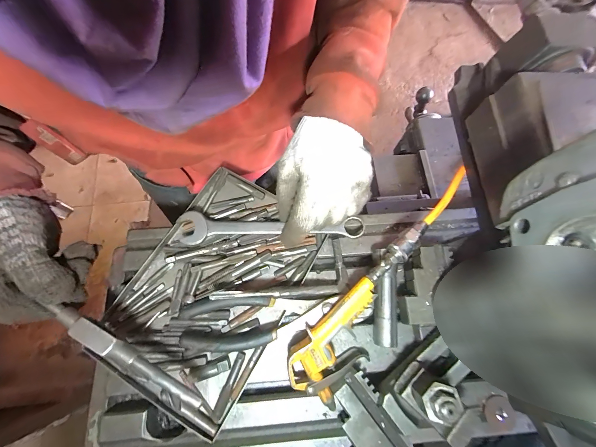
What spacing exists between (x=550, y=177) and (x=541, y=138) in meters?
0.074

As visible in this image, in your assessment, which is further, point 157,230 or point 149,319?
point 157,230

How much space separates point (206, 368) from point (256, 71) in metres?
0.287

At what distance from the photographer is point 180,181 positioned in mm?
386

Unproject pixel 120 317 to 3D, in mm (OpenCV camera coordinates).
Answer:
(-193, 103, 279)

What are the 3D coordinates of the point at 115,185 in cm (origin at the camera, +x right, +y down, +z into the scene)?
(-87.5, -18.0, 122.7)

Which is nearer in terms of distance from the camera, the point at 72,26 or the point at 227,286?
the point at 72,26

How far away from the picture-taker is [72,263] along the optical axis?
0.260 m

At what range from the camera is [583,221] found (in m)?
0.141

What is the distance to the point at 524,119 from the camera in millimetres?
222

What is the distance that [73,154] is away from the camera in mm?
322

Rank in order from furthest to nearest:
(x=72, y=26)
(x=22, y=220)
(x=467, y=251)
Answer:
(x=467, y=251) → (x=22, y=220) → (x=72, y=26)

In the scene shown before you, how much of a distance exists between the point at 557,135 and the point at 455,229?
154mm

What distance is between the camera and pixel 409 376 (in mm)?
245

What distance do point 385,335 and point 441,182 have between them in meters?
0.406

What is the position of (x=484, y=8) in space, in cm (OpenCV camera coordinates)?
(112.9, -130.6, 155.0)

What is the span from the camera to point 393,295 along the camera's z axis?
0.284 m

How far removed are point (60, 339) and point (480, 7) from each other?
2784mm

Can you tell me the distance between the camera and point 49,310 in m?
0.233

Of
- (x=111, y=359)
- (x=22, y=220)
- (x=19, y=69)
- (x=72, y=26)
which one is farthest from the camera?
(x=111, y=359)

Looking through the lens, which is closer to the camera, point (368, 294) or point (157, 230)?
point (368, 294)

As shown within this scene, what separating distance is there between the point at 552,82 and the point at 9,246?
1.604 feet

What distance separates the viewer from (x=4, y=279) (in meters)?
0.224
